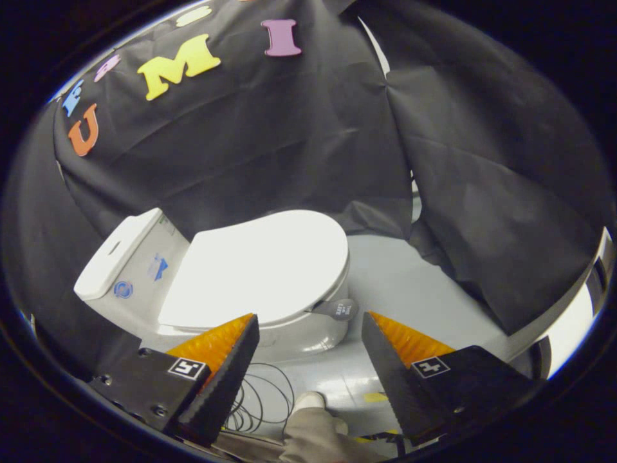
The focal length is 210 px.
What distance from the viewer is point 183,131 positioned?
2.370 feet

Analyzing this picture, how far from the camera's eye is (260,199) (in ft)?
3.50

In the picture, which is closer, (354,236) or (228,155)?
(228,155)

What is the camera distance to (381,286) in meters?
0.78

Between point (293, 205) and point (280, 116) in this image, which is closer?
point (280, 116)

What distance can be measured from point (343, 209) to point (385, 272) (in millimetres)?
449

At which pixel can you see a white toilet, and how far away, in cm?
(140, 277), 36.7 cm

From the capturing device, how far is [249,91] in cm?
67.8

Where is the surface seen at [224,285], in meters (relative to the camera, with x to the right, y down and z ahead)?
(-0.172, 0.126, 0.387)

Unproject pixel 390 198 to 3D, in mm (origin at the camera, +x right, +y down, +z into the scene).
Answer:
(416, -198, 991)

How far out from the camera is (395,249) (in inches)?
37.90

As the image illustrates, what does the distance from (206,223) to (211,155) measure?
44.8cm

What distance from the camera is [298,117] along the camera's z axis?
81.4 cm

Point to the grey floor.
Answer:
[410,290]

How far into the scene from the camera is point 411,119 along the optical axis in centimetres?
56.8

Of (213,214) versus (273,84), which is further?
(213,214)

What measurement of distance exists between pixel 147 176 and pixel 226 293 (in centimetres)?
95.5

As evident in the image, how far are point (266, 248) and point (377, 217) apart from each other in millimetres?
785

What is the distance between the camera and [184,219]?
1.04 metres
